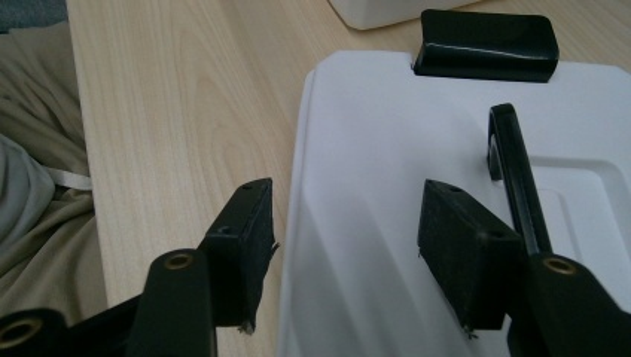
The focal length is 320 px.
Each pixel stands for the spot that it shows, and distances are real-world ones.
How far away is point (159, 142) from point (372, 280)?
0.132m

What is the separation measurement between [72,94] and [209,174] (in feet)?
0.707

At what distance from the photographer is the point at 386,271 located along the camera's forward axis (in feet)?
0.402

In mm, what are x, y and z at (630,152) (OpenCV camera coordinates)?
(144, -12, 147)

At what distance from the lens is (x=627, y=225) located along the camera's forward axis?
13.6 cm

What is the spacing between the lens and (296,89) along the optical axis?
19.2 centimetres

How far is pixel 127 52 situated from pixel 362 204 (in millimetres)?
178

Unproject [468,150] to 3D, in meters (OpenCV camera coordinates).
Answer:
(0.069, -0.012, 0.146)

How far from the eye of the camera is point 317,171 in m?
0.139

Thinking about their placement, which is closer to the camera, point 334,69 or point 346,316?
point 346,316

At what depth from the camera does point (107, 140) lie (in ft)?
0.575

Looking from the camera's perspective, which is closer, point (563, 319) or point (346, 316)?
point (563, 319)

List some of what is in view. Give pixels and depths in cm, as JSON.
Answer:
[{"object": "thin black handle", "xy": [512, 170], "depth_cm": 10.0}, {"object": "white lid", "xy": [417, 149], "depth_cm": 14.5}, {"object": "black latch", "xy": [485, 45], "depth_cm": 15.7}]

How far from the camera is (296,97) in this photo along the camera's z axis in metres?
0.190

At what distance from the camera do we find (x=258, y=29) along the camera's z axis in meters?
0.213

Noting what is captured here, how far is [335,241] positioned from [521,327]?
7.2 cm

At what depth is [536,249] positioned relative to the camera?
7.4 centimetres

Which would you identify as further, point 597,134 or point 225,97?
point 225,97
